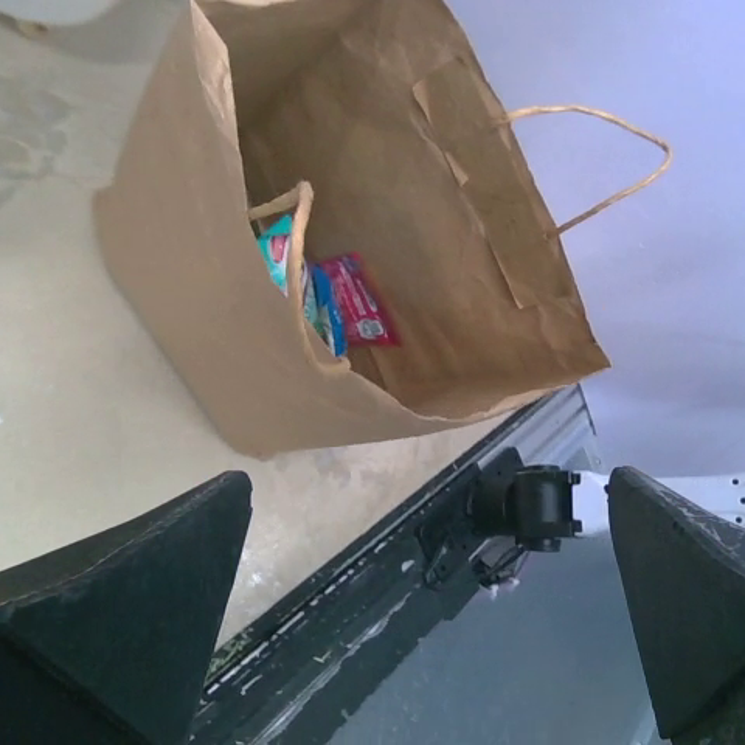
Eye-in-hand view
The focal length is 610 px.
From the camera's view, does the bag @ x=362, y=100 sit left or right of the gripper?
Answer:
left
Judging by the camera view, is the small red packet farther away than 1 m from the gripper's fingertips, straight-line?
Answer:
nope
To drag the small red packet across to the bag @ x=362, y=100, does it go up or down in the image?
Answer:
up
